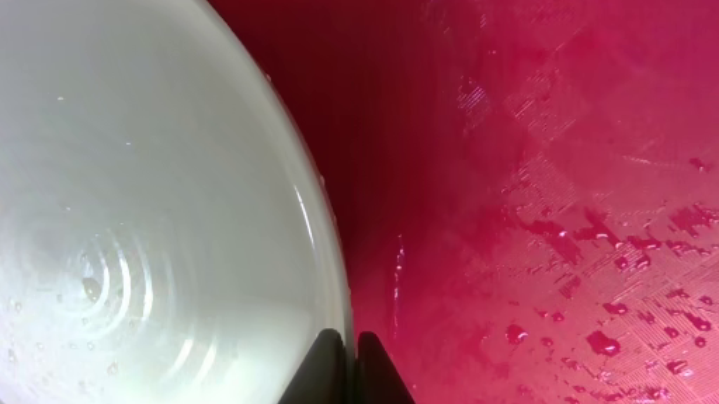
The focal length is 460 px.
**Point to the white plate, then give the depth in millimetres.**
x=113, y=176, 117 mm

